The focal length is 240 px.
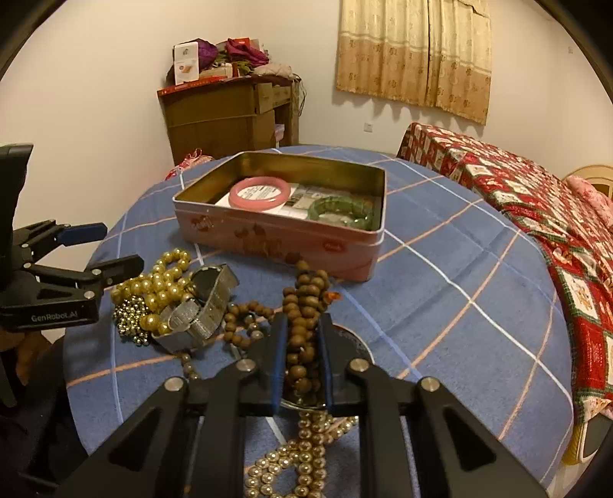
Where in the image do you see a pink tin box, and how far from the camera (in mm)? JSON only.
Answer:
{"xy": [276, 238], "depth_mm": 186}

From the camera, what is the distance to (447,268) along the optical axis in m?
0.196

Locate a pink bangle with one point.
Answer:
[259, 194]

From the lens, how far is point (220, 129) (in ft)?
3.534

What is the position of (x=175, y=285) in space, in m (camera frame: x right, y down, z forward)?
(-0.091, 0.018, 0.155)

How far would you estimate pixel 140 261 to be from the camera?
0.525 ft

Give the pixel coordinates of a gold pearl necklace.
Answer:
[161, 284]

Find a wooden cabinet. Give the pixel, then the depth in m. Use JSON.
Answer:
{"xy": [226, 115], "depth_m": 1.015}

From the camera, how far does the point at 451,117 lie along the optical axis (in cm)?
159.1

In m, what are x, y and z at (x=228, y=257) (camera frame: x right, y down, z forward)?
(-0.065, -0.003, 0.210)

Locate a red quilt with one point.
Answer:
(536, 199)

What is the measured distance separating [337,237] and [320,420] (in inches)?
4.75

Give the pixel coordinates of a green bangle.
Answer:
(341, 208)

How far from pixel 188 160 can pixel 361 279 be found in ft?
4.018

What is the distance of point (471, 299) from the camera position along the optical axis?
6.51 inches

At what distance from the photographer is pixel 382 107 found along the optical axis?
175.5 centimetres

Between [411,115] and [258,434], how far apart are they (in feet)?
8.022

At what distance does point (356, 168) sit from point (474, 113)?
7.675 feet

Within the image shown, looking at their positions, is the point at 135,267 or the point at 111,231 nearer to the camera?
the point at 135,267

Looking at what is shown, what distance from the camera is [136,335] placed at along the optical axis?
0.134m

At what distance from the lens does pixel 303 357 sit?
10.2cm

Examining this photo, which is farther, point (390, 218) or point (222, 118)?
point (222, 118)

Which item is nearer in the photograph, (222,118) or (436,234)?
(436,234)
